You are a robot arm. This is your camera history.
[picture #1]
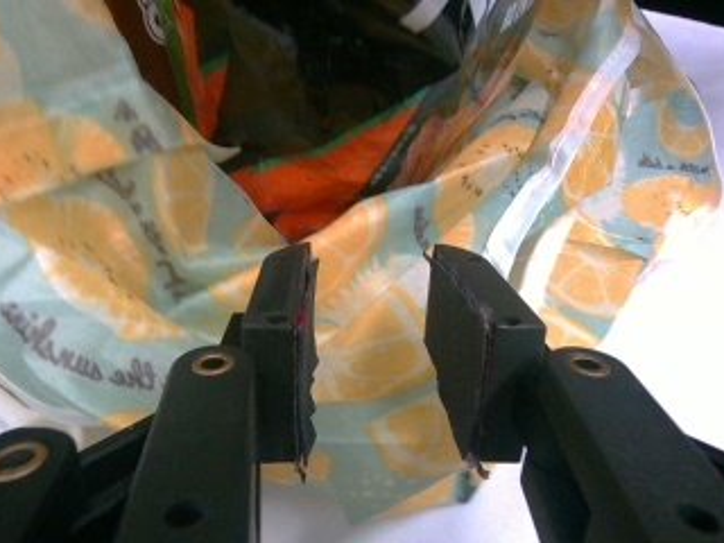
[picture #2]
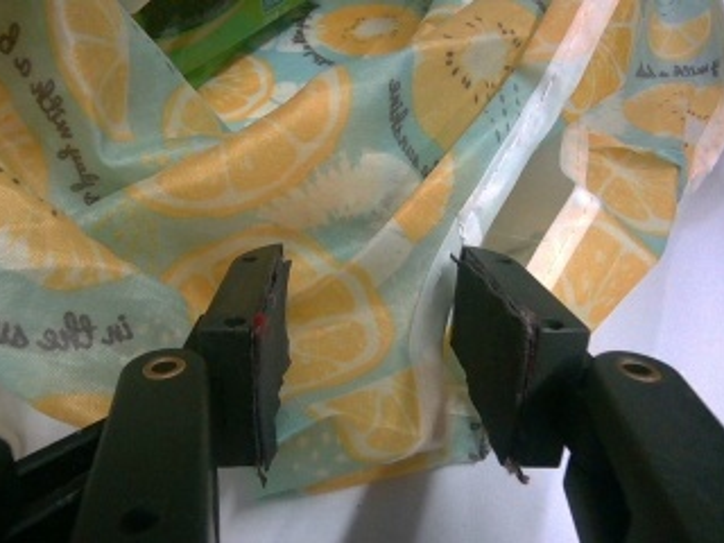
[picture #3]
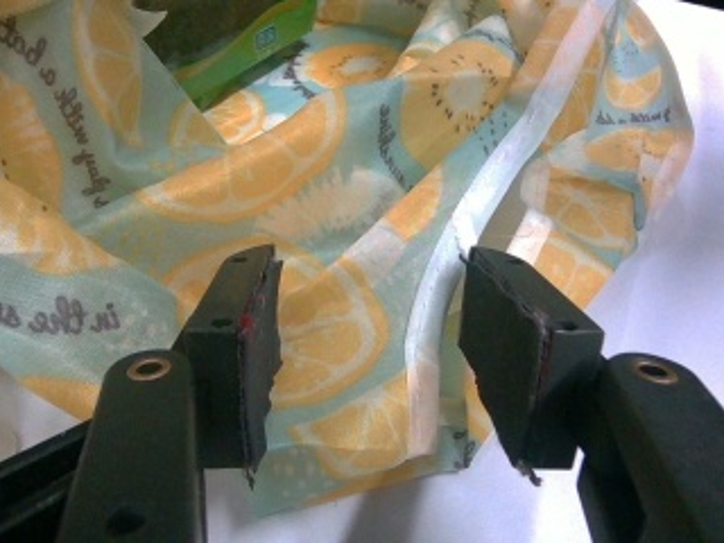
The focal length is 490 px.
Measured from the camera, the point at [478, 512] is 11.3 centimetres away.
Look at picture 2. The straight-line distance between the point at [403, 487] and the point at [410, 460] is 0.6 centimetres.
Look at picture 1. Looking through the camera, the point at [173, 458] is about 5.3 centimetres away.
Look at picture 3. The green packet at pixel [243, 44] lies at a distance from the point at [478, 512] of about 17.9 centimetres.
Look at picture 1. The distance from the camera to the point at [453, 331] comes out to 8.9 centimetres.
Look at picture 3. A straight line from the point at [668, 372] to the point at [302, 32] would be 20.0 centimetres long.
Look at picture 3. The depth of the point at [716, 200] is 20.2 centimetres.
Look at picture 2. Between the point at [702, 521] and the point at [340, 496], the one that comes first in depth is the point at [702, 521].
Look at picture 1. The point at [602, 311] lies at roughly 16.2 centimetres from the camera.
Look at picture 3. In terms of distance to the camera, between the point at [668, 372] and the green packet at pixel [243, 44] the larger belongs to the green packet at pixel [243, 44].
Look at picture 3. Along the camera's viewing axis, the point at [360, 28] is 24.3 centimetres out.
